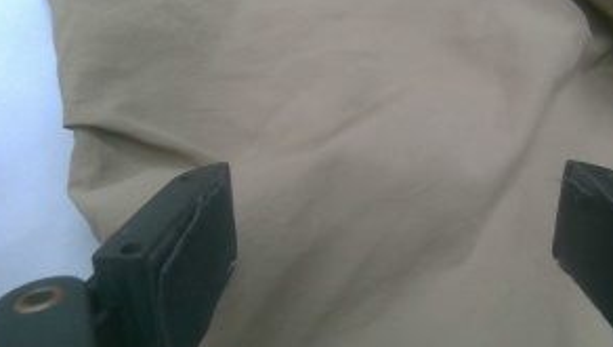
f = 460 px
Prompt: Hey, which is nearer the camera, the point at (280, 194) or the tan fabric at (378, 99)?
Response: the point at (280, 194)

Prompt: For this image, determine the depth of the point at (376, 15).
Response: around 22.0 cm

Prompt: How much distance separates the camera from the point at (271, 34)?
Response: around 20.3 cm

